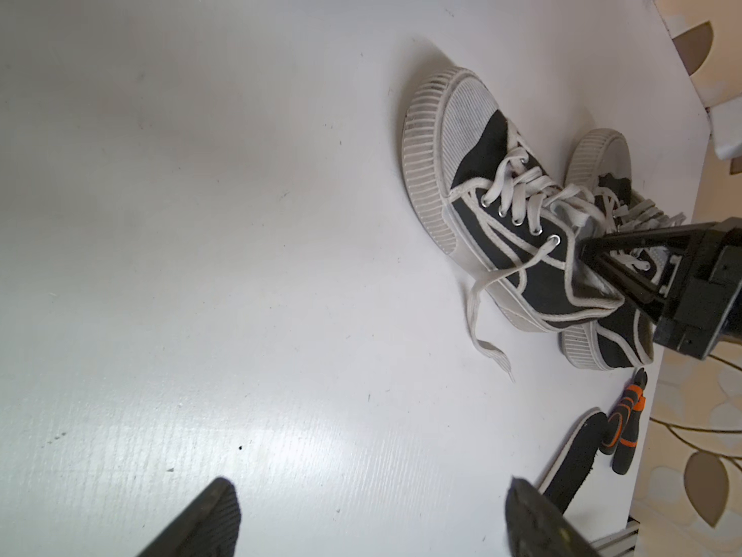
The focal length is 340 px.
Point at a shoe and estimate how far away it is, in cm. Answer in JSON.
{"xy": [469, 159], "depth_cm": 23.7}
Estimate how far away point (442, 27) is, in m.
0.258
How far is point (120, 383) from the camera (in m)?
0.172
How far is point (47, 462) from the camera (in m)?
0.160
